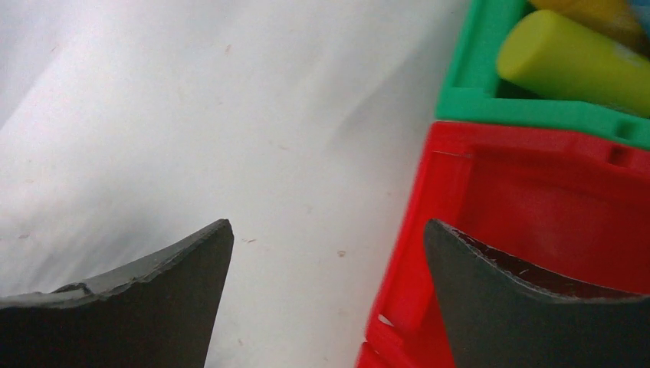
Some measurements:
When you look at this photo, can you tell me which of the two, the spot at (505, 282) or the spot at (569, 113), is positioned farther away from the camera that took it?
the spot at (569, 113)

Find which of the spot at (175, 138) and the spot at (563, 21) lies farther from the camera.
the spot at (175, 138)

the spot at (231, 212) further than 500 millimeters from cam
(Y/N)
N

nearer the camera? the spot at (355, 64) or the spot at (611, 180)
the spot at (611, 180)

